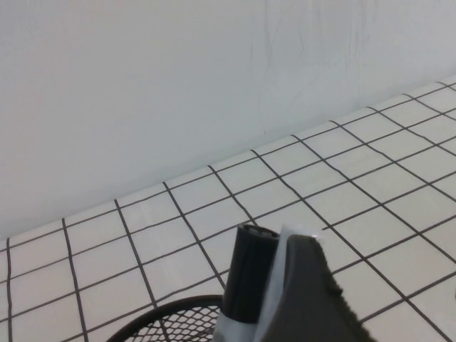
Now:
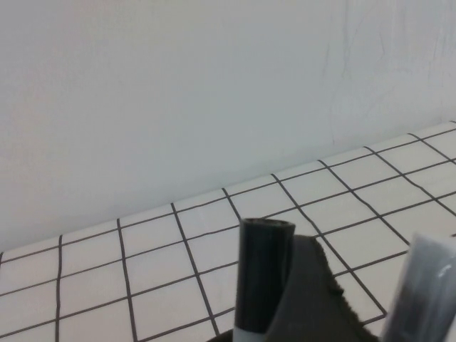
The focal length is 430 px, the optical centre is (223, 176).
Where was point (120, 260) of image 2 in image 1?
[67, 258]
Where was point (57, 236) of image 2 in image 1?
[5, 239]
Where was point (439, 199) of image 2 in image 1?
[353, 180]
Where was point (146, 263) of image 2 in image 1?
[92, 259]
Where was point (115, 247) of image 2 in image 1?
[61, 246]
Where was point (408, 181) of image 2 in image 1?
[328, 165]
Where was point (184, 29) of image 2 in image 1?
[111, 37]
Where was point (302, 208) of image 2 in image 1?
[236, 196]
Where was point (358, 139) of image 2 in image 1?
[286, 128]
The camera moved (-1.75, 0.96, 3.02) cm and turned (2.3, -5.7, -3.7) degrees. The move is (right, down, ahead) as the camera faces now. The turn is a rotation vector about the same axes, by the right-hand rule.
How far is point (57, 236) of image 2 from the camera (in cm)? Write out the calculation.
Match in image 1: (5, 239)
Lens distortion: small
Without the rotation = (5, 239) rotated by (-2.3, 5.7, 3.7) degrees = (51, 241)
Disparity in x = 51 - 57 = -6 px, too small to triangulate
Depth by eye ≈ 38.7 cm
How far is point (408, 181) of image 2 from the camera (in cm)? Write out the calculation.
Match in image 1: (328, 165)
Lens distortion: small
Without the rotation = (328, 165) rotated by (-2.3, 5.7, 3.7) degrees = (375, 191)
Disparity in x = 375 - 408 = -33 px
Pixels from centre = 375 - 223 = 152 px
Depth = (focal length × move right - pixels from centre × move ahead) / disparity = (430 × (-1.75) - 152 × 3.02) / (-33) = (-752.5 - 459.04) / (-33) = -1211.54 / (-33) = 36.7 cm
